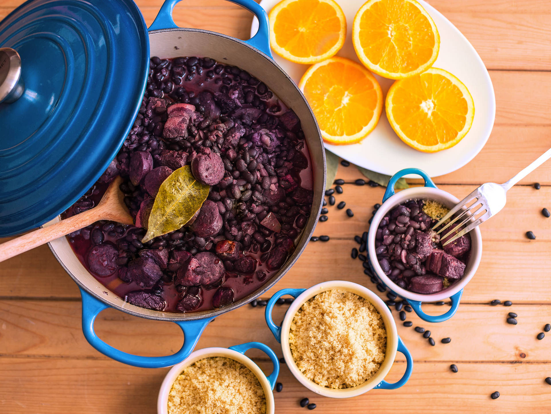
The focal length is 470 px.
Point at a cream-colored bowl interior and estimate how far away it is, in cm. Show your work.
Pixel: (389, 339)
Edge pixels: (303, 292), (378, 383)
Size in pixels = √((378 - 303)² + (383 - 292)²) = 118 px
Actual size ≈ 10.4 cm
Depth = focal length × actual size / size in pixels = 470 × 10.4 / 118 = 41.4 cm
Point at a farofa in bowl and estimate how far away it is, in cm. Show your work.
Pixel: (338, 339)
Edge pixels: (310, 299), (366, 381)
Size in pixels = √((366 - 310)² + (381 - 299)²) = 99 px
Actual size ≈ 8.9 cm
Depth = focal length × actual size / size in pixels = 470 × 8.9 / 99 = 42.3 cm
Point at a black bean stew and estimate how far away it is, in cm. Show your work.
Pixel: (220, 160)
Edge pixels: (151, 308), (253, 76)
Size in pixels = √((253 - 151)² + (308 - 76)²) = 253 px
Actual size ≈ 22.7 cm
Depth = focal length × actual size / size in pixels = 470 × 22.7 / 253 = 42.2 cm
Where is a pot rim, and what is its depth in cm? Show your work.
Pixel: (287, 264)
Edge pixels: (172, 321), (287, 76)
Size in pixels = √((287 - 172)² + (321 - 76)²) = 271 px
Actual size ≈ 22.1 cm
Depth = focal length × actual size / size in pixels = 470 × 22.1 / 271 = 38.3 cm
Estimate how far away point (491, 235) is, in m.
0.49
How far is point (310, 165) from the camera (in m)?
0.45
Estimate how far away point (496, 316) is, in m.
0.48
